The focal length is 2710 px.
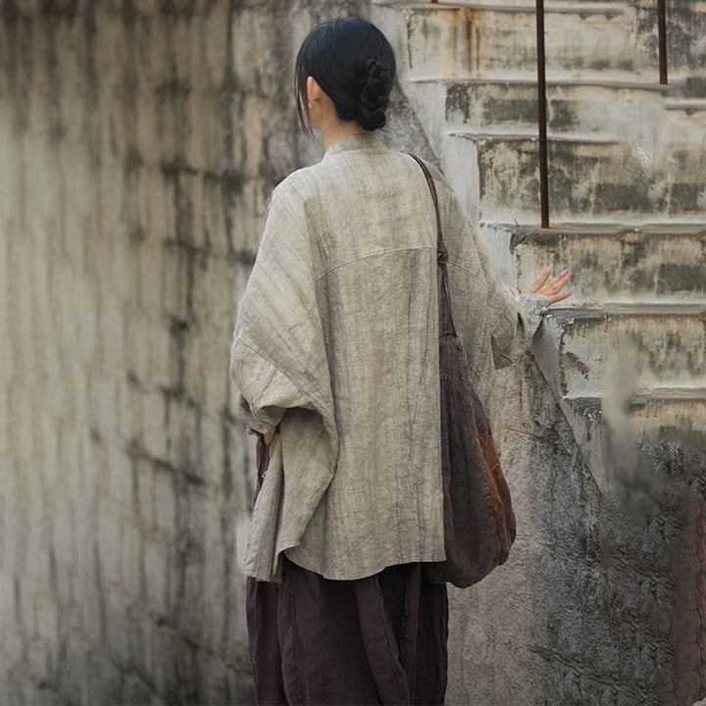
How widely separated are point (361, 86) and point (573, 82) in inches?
111

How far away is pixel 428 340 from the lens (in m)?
4.98

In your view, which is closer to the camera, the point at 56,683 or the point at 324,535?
the point at 324,535

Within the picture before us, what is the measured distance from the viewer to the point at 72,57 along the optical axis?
10500 millimetres

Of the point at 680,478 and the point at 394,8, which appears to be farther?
the point at 394,8

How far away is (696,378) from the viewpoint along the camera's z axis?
6.13 meters

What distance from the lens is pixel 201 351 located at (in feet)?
31.3

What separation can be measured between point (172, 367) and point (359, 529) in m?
5.01

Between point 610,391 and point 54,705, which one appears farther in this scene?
point 54,705

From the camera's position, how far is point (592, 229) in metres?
6.51

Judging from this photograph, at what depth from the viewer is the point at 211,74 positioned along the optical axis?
901 centimetres

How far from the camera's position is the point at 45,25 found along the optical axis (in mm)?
10773

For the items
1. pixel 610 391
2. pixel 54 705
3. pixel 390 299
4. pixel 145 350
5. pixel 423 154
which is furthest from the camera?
pixel 54 705

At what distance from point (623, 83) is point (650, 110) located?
0.13 meters

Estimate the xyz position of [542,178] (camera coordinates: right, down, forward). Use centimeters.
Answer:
(44, -41, 631)

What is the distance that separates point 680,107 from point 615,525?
218 centimetres

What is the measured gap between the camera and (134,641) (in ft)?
35.3

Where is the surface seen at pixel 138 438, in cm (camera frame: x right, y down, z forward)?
(-82, 33, 1039)

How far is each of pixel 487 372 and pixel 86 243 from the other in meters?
5.63

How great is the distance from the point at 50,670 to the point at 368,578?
717cm

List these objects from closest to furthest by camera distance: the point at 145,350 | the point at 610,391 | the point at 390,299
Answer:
the point at 390,299
the point at 610,391
the point at 145,350

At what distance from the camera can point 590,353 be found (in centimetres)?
588

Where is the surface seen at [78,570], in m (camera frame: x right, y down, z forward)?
(-1.15, 0.91, 11.40)
